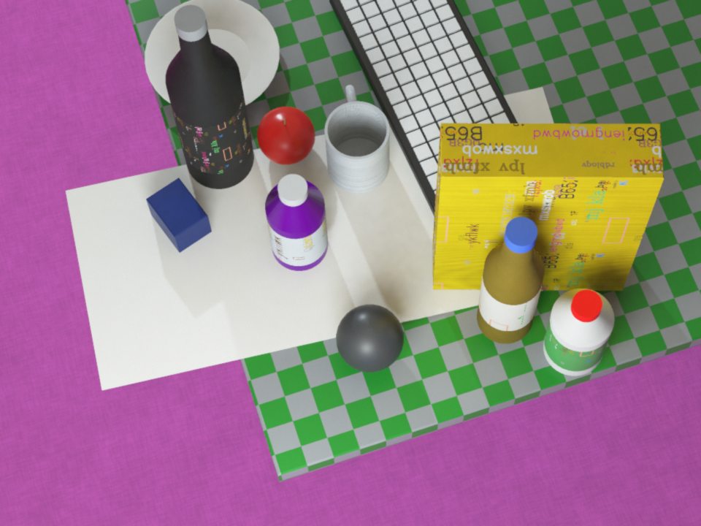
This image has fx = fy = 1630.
How far away does the bottle at (577, 332) sit from the point where this was shot?
Answer: 5 feet from the camera.
How far away does the box at (549, 186) sit from the point where this was shot?
Answer: 5 feet from the camera.
How far away does the mug at (357, 139) sit from the point where this was shot?
Answer: 6 feet from the camera.
How far away does pixel (441, 223) sit from the point where this was shot?
Answer: 5 feet from the camera.
How far away does pixel (554, 492) sit from the point where this was shot?
Answer: 9 feet from the camera.
